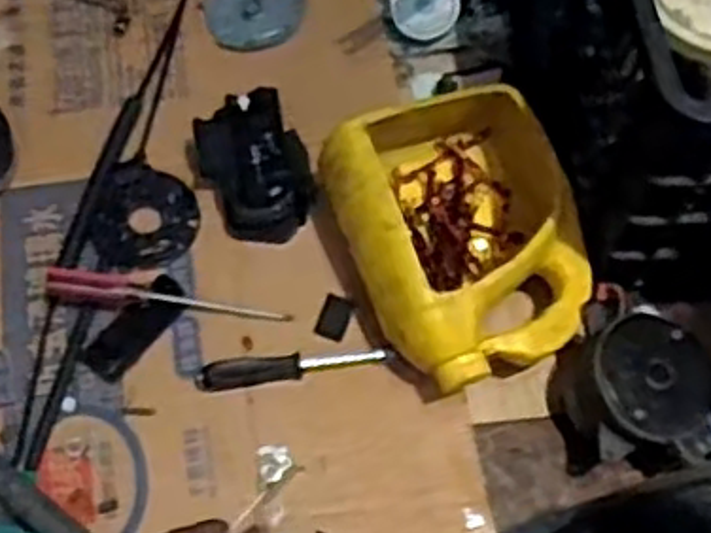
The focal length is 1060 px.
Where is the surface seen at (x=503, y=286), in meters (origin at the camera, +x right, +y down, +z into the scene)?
(0.114, 0.015, 0.825)

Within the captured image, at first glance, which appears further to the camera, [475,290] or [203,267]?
[203,267]

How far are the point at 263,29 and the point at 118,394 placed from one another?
397 mm

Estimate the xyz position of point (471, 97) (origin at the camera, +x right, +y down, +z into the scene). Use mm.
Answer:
(97, -142, 897)

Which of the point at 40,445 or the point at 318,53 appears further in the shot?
the point at 318,53

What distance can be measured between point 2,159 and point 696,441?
2.107 ft

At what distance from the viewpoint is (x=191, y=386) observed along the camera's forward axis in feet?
2.802

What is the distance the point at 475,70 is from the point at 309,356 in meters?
0.348

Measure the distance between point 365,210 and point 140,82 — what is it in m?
0.309

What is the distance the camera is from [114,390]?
2.812 feet

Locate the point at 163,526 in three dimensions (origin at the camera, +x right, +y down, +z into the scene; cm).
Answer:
(-14.5, 19.7, 80.0)

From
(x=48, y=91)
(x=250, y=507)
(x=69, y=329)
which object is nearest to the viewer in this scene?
(x=250, y=507)

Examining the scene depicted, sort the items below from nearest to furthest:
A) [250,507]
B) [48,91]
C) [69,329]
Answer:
[250,507]
[69,329]
[48,91]

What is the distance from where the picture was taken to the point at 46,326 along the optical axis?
88.9 cm

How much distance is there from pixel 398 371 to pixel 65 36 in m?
0.480

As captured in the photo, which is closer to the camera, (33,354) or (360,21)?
(33,354)

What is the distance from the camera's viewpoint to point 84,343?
34.60 inches

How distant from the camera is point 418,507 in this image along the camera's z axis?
32.39 inches

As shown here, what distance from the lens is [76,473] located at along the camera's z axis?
82.1cm

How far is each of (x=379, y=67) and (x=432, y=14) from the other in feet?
0.247

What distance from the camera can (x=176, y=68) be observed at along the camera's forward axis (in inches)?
39.93

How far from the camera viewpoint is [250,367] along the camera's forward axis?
861mm

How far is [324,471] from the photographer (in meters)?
0.825
